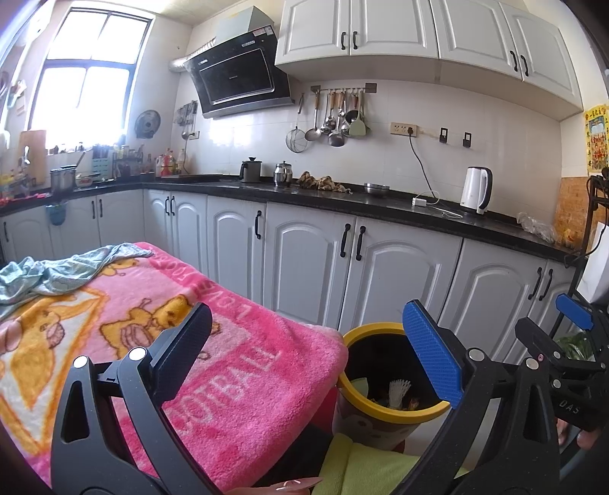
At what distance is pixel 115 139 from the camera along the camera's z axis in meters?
1.500

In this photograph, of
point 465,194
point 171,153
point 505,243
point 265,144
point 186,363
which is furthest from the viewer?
point 171,153

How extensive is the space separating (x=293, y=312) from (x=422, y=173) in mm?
1005

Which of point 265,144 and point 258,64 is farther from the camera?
point 265,144

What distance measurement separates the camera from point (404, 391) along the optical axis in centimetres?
44.7

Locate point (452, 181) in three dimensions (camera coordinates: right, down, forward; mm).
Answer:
(816, -334, 1073)

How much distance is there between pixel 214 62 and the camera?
125.6 cm

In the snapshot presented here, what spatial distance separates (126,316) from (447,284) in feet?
3.028

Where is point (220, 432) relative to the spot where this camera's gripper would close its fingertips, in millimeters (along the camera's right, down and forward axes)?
(-93, 176, 52)

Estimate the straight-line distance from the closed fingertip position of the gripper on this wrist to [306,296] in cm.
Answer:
88.9

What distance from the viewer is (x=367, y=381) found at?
510 millimetres

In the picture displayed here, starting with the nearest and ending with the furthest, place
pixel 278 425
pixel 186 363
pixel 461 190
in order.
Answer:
pixel 186 363
pixel 278 425
pixel 461 190

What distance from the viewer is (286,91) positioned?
128.5cm

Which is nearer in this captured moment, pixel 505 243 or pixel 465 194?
pixel 505 243

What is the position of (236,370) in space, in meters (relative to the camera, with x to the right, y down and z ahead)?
(-0.095, 0.180, 0.284)

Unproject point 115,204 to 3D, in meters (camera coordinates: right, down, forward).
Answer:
(-1.390, -0.275, 1.291)

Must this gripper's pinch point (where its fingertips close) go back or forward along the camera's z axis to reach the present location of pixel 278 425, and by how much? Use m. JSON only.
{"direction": "forward", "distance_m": 0.074}

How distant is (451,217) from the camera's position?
0.696 metres

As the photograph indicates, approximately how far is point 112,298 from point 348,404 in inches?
20.51

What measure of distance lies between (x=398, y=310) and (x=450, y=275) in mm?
240

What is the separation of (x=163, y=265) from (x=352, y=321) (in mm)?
737

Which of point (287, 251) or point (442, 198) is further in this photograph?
point (442, 198)

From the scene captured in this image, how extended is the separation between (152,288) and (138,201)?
1453 mm

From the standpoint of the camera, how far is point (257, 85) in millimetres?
1330

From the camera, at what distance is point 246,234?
3.529ft

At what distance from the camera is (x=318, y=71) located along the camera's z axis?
3.702ft

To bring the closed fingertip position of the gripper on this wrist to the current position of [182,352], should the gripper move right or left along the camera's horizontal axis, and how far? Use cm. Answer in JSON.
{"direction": "left", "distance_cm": 4.8}
